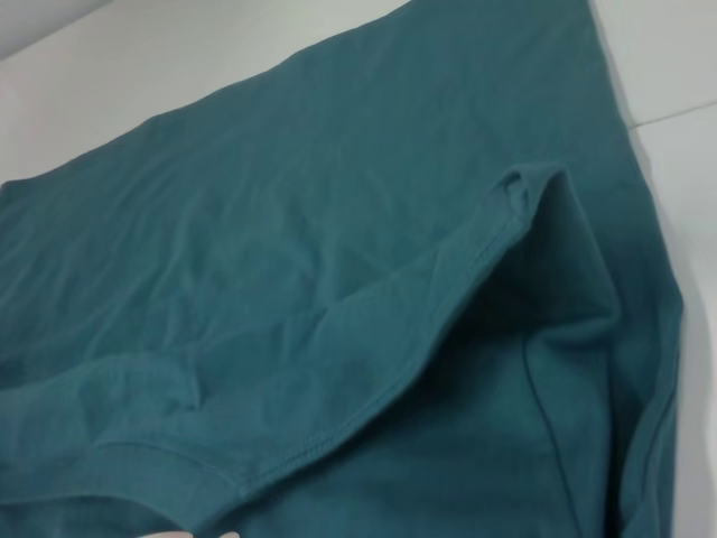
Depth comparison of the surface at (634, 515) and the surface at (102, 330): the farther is the surface at (102, 330).
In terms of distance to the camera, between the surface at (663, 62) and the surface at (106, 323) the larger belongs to the surface at (106, 323).
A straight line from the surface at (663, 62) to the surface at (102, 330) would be 35.0 centimeters long.
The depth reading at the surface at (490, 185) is 33.9 centimeters.
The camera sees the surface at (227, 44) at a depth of 64.6 centimeters.
